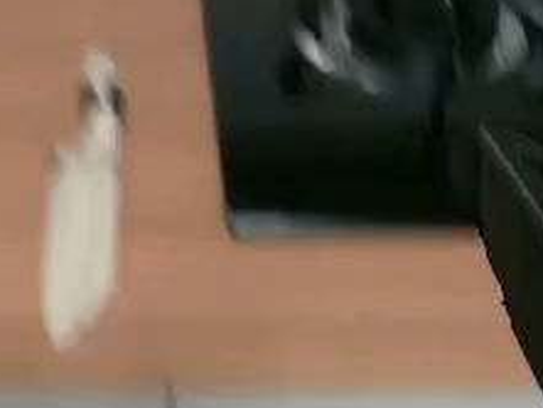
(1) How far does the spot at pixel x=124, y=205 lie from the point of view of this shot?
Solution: About 510 millimeters from the camera.
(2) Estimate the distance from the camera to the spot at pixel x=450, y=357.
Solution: It's roughly 459 millimeters from the lens.
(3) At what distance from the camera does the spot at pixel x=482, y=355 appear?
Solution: About 463 millimeters.
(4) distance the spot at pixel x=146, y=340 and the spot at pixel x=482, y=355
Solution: That's roughly 179 millimeters.
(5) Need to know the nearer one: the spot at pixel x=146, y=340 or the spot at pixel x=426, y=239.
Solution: The spot at pixel x=146, y=340 is closer.
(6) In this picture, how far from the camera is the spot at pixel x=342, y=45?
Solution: Estimated at 655 millimeters.
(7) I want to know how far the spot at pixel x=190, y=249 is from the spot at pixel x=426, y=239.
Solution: About 142 millimeters apart.
